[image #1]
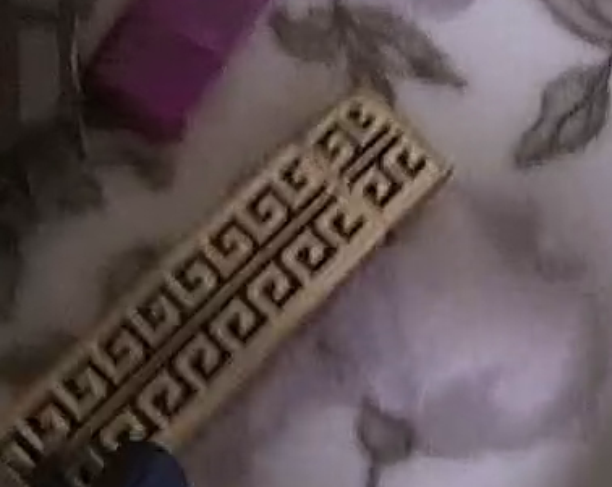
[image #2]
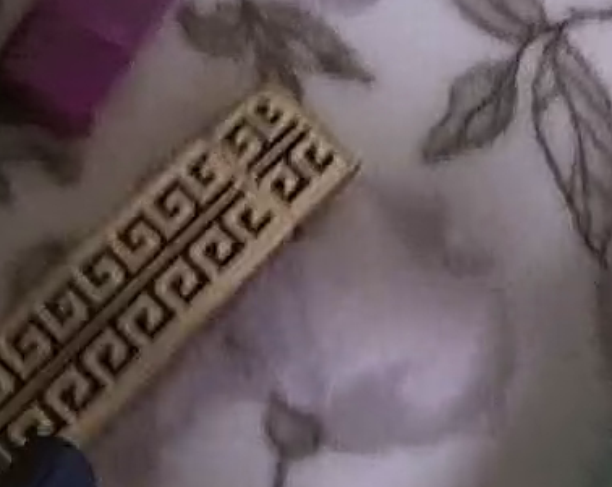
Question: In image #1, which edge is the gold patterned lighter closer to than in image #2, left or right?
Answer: right

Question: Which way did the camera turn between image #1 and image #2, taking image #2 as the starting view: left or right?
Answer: left

